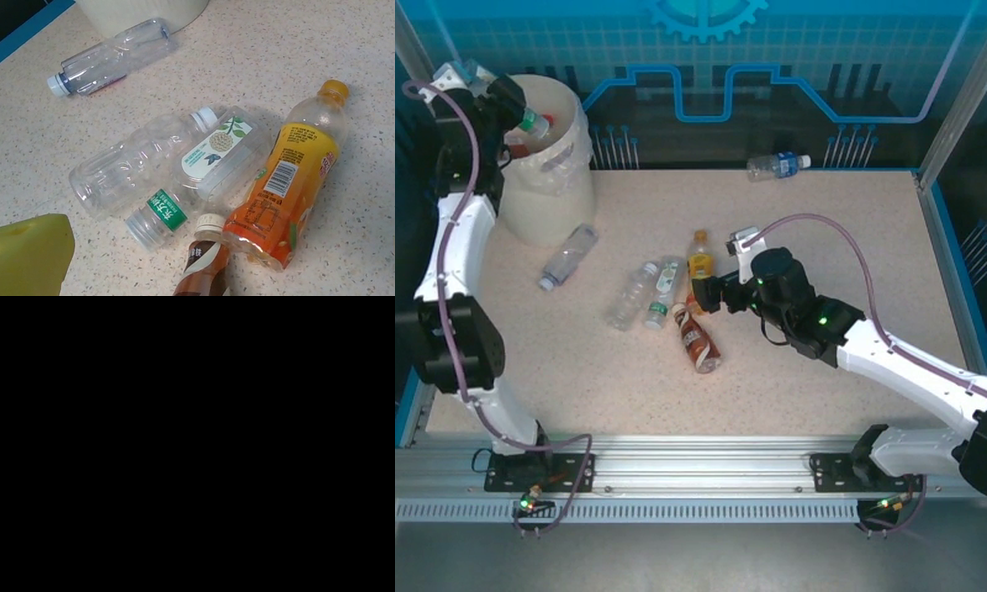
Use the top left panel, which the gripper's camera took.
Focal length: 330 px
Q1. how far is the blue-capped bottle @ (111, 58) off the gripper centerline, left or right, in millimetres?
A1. Around 168 millimetres left.

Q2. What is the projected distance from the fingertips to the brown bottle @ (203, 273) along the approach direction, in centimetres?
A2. Roughly 11.1 centimetres.

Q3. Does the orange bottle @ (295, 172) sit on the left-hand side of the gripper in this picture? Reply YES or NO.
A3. NO.

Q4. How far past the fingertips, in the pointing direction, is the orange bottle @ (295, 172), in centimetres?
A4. Estimated 16.5 centimetres.

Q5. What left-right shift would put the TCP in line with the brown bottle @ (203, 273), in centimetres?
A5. Estimate: 2.2 centimetres left.

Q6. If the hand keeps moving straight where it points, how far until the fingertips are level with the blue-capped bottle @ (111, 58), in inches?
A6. Roughly 14.8 inches ahead of the tips.

